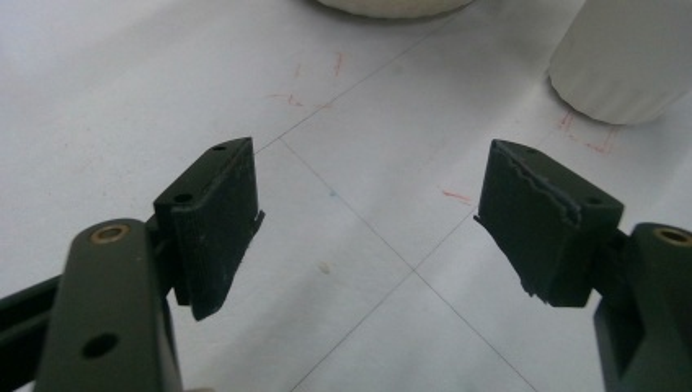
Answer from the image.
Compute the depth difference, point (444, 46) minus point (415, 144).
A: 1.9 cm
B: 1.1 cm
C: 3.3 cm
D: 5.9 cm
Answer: C: 3.3 cm
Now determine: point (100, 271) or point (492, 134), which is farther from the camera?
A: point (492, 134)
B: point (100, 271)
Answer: A: point (492, 134)
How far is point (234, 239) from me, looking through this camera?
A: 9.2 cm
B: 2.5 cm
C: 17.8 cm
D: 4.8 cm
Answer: A: 9.2 cm
